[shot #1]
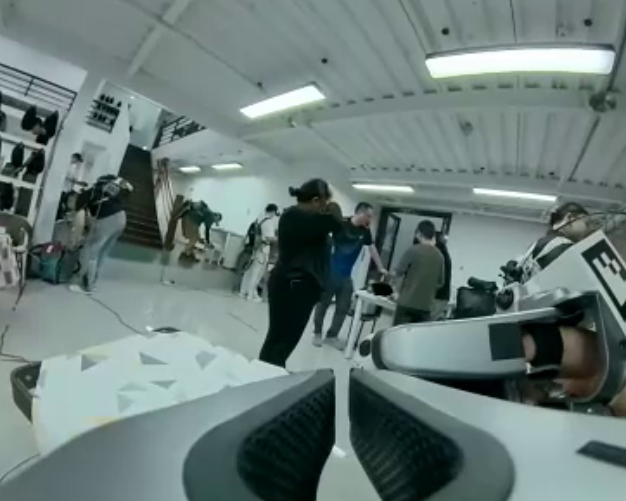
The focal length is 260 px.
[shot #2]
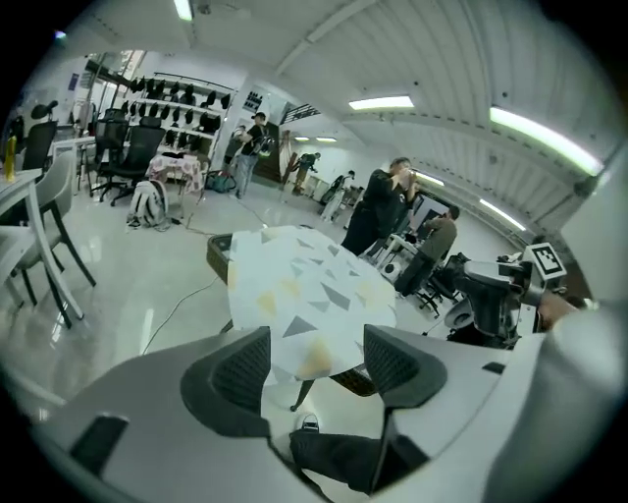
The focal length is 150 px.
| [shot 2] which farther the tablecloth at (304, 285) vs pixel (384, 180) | pixel (384, 180) |
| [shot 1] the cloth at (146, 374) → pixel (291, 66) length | 292 centimeters |
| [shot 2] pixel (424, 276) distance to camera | 204 centimeters |
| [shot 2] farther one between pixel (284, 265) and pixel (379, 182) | pixel (379, 182) |
